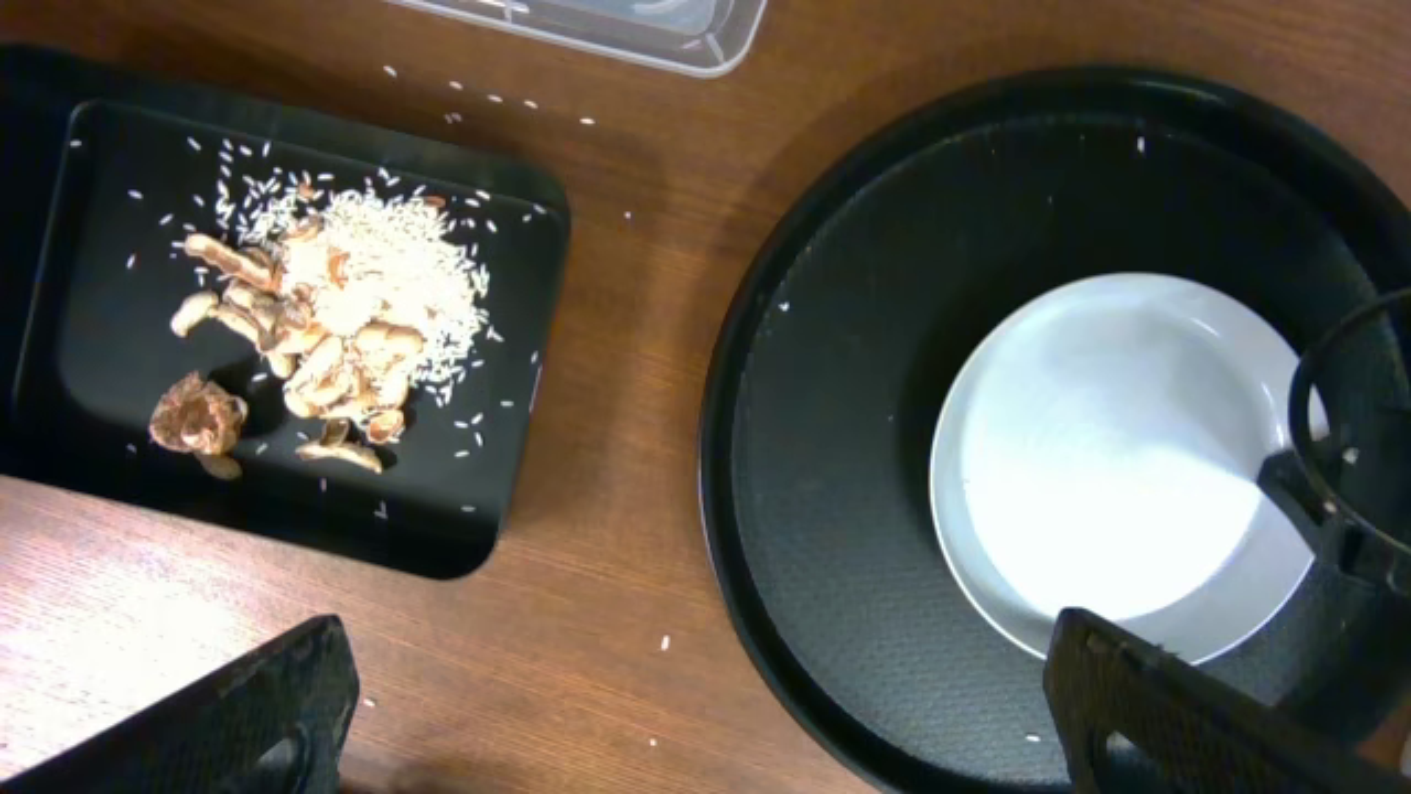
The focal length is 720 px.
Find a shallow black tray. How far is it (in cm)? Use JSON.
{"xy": [100, 122], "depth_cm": 34.7}
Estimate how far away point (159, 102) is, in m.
0.34
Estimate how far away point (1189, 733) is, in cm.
6.8
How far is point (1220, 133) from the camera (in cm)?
33.3
